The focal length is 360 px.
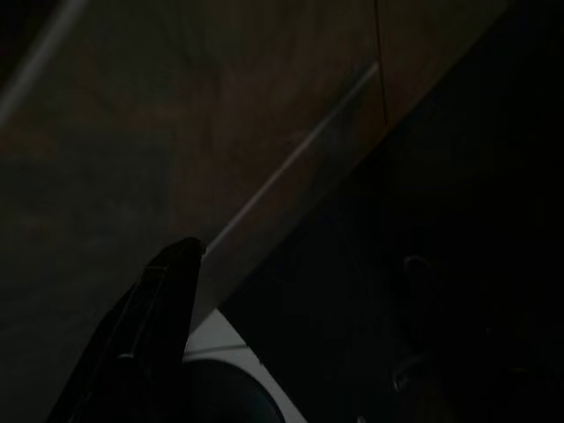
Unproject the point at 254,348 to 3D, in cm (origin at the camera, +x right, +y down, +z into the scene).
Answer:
(-5.9, 27.2, 69.2)

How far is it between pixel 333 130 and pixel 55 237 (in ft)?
0.878

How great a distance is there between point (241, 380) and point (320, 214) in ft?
1.188

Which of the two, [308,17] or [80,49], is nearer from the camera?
[80,49]

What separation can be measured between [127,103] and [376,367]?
60.6 cm

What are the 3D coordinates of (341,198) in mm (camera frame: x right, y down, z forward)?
(102, -19, 635)

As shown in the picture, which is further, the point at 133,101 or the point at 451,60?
the point at 451,60

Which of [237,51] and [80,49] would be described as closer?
[80,49]

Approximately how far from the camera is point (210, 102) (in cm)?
18.7

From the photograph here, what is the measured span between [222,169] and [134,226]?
2.75 inches

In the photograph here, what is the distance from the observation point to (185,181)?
22.7 cm

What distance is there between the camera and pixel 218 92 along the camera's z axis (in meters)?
0.187

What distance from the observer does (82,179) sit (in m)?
0.162

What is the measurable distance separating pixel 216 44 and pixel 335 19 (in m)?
0.093

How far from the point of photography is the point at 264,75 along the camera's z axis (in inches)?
8.08

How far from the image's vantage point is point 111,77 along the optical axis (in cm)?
13.5

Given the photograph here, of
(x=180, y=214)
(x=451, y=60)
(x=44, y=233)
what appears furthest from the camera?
(x=451, y=60)

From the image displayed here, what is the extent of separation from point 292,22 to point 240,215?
199 millimetres

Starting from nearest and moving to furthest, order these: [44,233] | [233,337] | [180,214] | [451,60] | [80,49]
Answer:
[80,49], [44,233], [180,214], [451,60], [233,337]

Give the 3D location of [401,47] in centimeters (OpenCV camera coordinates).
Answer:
(10.8, -15.0, 32.7)

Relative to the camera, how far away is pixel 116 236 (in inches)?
8.48

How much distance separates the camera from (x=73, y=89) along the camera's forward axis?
128 mm

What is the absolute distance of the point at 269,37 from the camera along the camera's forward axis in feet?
0.601
